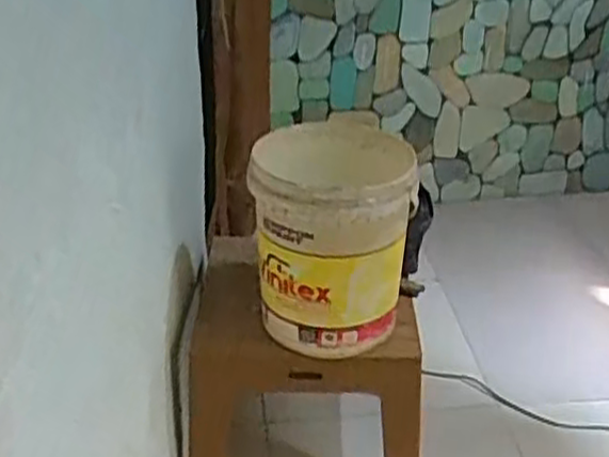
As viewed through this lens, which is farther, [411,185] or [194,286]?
[194,286]

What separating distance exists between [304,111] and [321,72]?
0.206 meters

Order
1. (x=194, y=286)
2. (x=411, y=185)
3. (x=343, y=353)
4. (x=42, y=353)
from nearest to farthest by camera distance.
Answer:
(x=42, y=353) → (x=411, y=185) → (x=343, y=353) → (x=194, y=286)

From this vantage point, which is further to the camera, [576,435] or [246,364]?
[576,435]

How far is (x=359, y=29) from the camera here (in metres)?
2.088

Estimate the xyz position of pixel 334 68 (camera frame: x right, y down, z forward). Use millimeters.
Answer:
(85, -452, 2346)

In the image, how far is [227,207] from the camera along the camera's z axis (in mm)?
2140

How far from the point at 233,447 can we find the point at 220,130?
0.710 m

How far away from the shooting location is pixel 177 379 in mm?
1608

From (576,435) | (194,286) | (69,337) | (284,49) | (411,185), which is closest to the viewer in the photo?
(69,337)

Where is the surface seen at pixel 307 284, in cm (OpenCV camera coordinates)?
(0.6, 10.0, 147.7)

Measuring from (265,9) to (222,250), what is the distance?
2.157 ft

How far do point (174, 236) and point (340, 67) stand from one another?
1015 millimetres

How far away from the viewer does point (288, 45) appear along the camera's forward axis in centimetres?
233.3

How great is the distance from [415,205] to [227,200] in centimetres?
74.5

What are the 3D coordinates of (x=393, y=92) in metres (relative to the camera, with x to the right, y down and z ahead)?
(0.268, -0.411, 2.499)

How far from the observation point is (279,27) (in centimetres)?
220.5

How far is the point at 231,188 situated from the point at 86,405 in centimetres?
100.6

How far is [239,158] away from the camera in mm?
1957

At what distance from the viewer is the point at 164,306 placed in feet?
4.827

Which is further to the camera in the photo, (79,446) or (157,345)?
(157,345)

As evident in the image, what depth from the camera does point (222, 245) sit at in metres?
1.851

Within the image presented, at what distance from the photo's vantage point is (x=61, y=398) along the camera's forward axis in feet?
3.463
